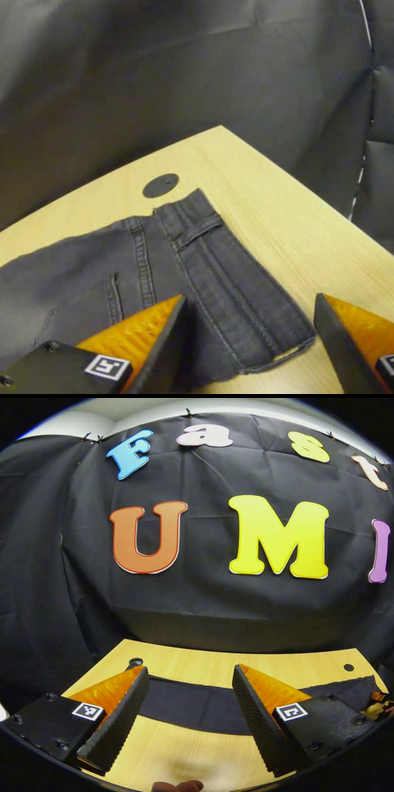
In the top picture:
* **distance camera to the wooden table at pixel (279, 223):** 207 millimeters
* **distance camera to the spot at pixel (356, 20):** 344 millimeters
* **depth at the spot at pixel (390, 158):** 516 millimeters
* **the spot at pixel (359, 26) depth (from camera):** 353 millimeters
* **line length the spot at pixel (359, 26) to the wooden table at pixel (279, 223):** 557 millimeters
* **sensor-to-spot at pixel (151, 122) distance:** 433 millimeters
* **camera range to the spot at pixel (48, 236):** 337 millimeters
